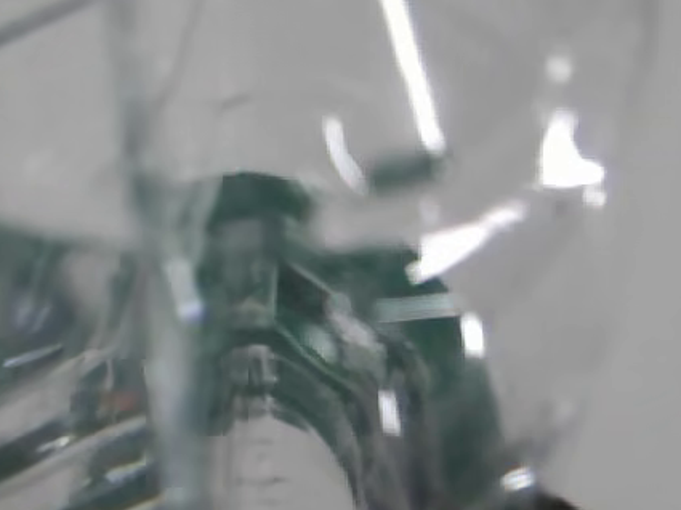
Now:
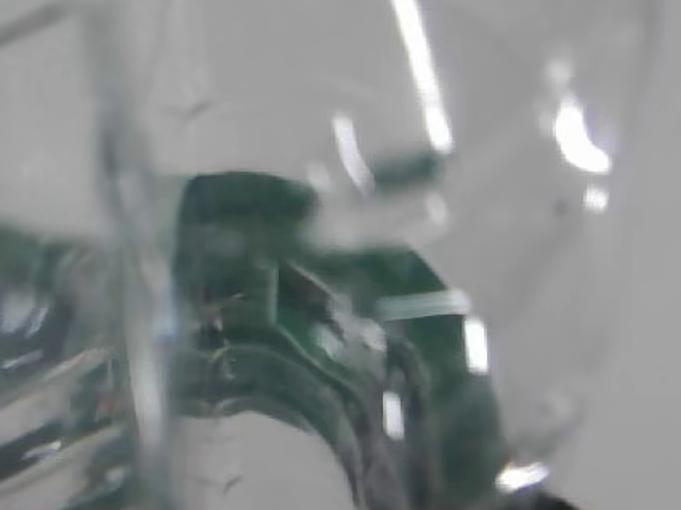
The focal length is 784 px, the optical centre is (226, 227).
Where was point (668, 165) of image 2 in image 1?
out of view
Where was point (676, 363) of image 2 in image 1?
out of view
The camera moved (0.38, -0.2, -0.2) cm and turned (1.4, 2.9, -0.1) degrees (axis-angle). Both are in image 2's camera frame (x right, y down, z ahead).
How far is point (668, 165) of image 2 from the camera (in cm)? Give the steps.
Same point in image 1: out of view, so can't triangulate
Depth ≈ 32.5 cm
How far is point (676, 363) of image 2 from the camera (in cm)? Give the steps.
Same point in image 1: out of view, so can't triangulate
Depth ≈ 31.9 cm
